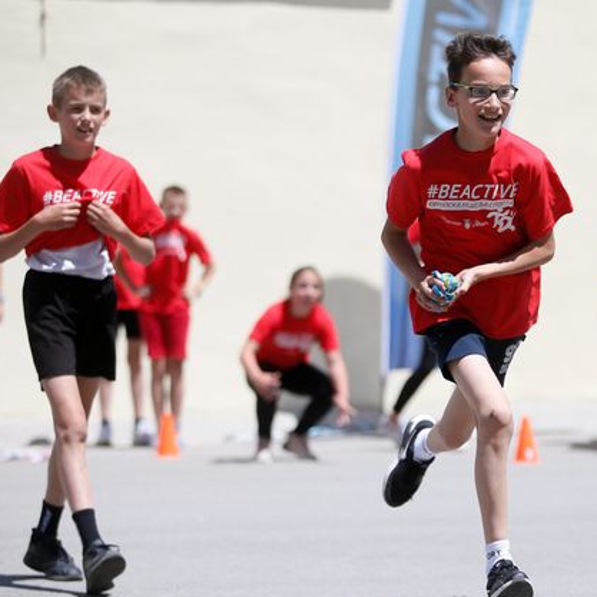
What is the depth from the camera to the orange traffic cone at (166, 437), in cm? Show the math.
Edges: (168, 412), (168, 457)
Physical size parallel to the image plane ≈ 33.0 cm
Size in the image = 457 - 412 = 45 px
Focal length ≈ 1600 px
Distance = focal length · physical size / size in the image = 1600 · 33.0 / 45 = 1173.3 cm
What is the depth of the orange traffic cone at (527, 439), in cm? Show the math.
Edges: (526, 415), (526, 463)
Physical size parallel to the image plane ≈ 33.2 cm
Size in the image = 463 - 415 = 48 px
Distance = focal length · physical size / size in the image = 1600 · 33.2 / 48 = 1106.7 cm
